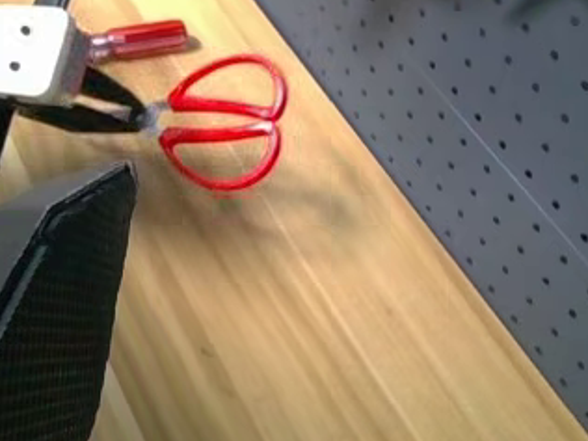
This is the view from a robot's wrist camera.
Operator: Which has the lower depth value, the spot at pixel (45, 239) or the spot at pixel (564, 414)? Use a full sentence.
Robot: Measured from the camera, the closer of the spot at pixel (45, 239) and the spot at pixel (564, 414) is the spot at pixel (45, 239).
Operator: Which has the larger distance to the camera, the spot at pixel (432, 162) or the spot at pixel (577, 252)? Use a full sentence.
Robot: Ranking the spot at pixel (432, 162) and the spot at pixel (577, 252) by depth, the farther comes out as the spot at pixel (432, 162).
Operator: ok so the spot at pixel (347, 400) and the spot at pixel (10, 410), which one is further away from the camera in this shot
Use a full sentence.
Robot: Between the spot at pixel (347, 400) and the spot at pixel (10, 410), the one lying at greater depth is the spot at pixel (347, 400).
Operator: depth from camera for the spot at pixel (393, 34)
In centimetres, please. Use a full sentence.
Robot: Measured from the camera, the spot at pixel (393, 34) is 48.9 cm away.
